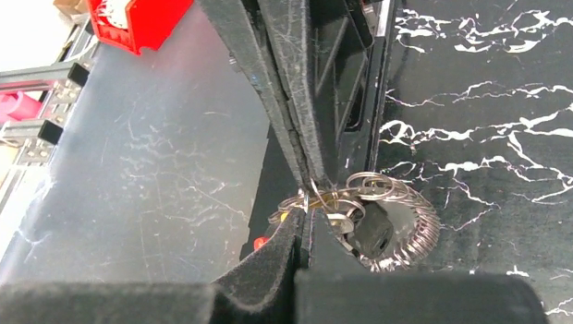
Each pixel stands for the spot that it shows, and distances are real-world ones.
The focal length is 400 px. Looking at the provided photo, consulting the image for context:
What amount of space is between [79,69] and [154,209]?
0.332 m

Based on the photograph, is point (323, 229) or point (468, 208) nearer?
point (323, 229)

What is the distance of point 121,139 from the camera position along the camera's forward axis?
0.589 meters

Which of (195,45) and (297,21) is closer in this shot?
(297,21)

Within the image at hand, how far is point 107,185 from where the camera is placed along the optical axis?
0.561 meters

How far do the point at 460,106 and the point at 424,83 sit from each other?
4.8 centimetres

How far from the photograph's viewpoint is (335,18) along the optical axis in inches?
7.00

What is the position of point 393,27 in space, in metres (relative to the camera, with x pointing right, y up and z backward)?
(0.126, 0.158, -0.461)

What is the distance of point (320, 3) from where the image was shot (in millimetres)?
173

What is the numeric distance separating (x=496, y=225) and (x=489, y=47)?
0.190m

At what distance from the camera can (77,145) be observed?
0.630 metres

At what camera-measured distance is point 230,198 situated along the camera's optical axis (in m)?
0.458

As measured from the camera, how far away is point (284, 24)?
0.148 meters

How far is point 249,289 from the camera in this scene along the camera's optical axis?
75mm

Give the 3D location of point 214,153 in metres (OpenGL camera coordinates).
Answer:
(-0.085, 0.010, -0.498)

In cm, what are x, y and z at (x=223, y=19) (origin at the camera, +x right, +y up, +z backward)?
(-2.3, 5.4, -15.4)

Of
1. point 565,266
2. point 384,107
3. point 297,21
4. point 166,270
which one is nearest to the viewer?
point 297,21

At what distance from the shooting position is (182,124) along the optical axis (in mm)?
547

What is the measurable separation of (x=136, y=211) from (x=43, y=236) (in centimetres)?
16.0

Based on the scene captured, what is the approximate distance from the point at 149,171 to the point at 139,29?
220 mm

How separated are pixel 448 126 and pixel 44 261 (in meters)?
0.530

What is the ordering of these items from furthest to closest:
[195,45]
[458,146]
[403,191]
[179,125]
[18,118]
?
[18,118] → [195,45] → [179,125] → [458,146] → [403,191]

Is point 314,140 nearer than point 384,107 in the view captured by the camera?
Yes
